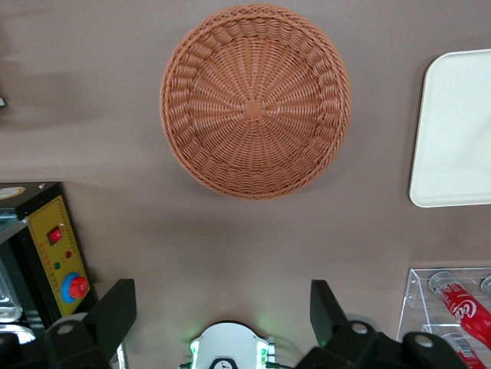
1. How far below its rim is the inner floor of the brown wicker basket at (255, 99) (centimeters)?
5 centimetres
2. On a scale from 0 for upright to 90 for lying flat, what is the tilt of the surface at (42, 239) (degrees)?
0°
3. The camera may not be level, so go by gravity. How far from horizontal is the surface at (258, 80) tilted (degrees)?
0°
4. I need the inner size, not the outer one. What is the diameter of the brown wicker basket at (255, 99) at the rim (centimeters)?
27 centimetres
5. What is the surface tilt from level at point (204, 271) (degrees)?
0°
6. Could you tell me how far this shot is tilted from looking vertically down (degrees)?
22°
